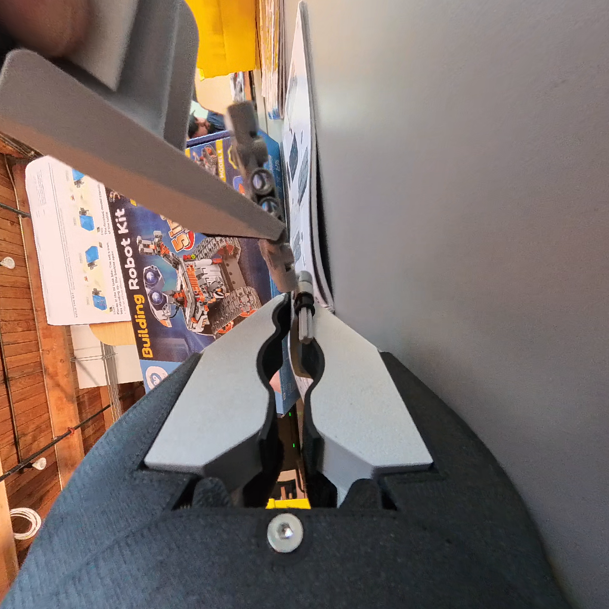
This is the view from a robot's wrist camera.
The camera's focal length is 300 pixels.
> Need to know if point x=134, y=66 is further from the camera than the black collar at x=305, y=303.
Nope.
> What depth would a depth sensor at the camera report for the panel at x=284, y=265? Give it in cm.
10.7 cm.
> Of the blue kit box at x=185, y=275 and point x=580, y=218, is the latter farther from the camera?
Nope.
